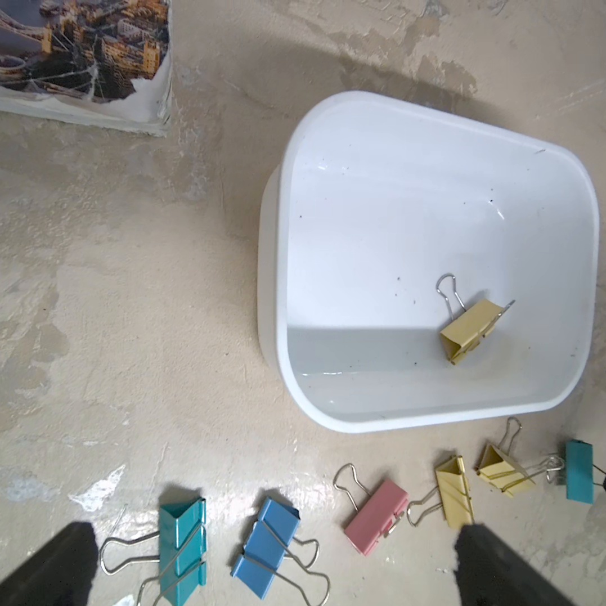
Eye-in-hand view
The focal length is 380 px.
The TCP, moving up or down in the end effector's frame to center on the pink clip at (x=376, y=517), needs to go 146 millimeters down.
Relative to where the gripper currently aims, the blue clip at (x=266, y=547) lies 8 millimeters to the left and 136 millimeters down.
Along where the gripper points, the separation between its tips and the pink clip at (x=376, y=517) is 121 millimeters.
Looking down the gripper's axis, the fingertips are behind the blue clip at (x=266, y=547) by 93 millimeters.
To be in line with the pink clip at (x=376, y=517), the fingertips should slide 69 millimeters to the right.
